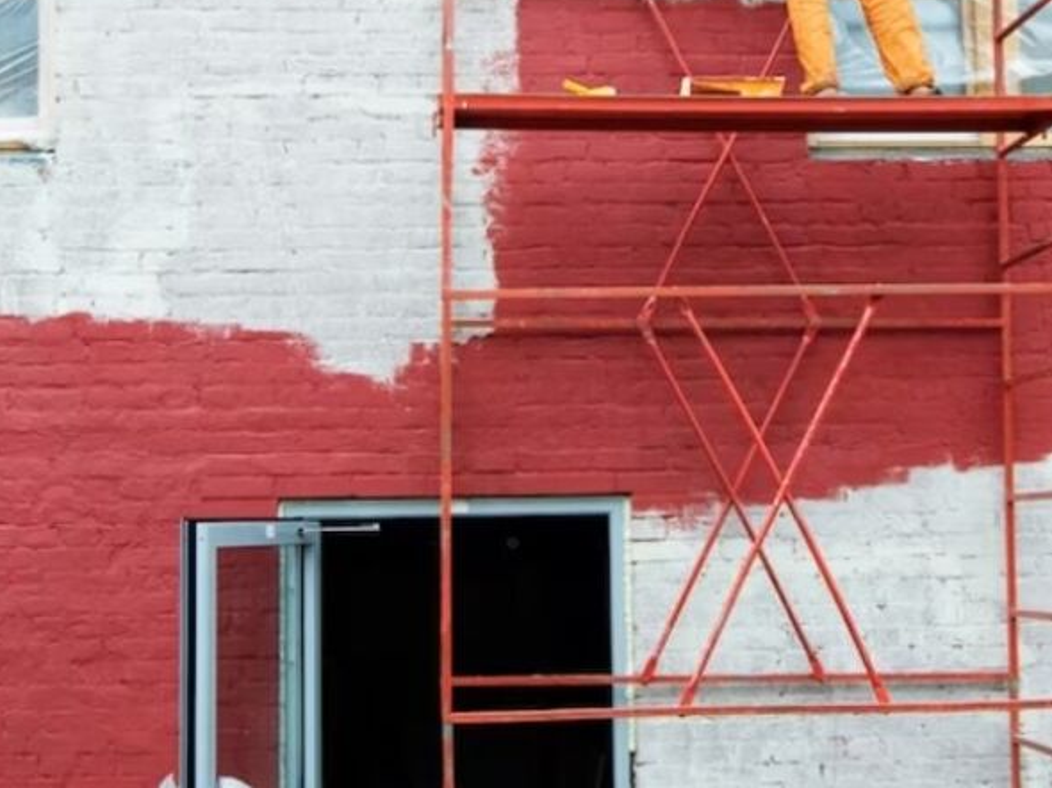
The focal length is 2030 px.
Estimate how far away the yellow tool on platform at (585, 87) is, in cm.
666.4
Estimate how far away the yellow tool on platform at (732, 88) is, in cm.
663.7
